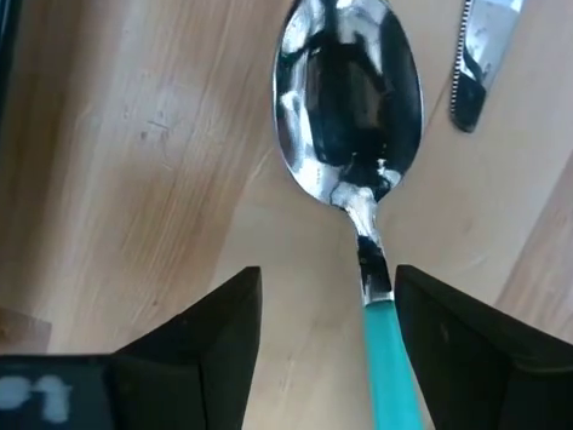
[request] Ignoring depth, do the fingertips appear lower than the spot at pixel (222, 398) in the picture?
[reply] no
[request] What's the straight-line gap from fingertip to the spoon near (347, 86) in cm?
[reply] 5.4 cm
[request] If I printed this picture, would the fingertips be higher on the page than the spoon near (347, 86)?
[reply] no
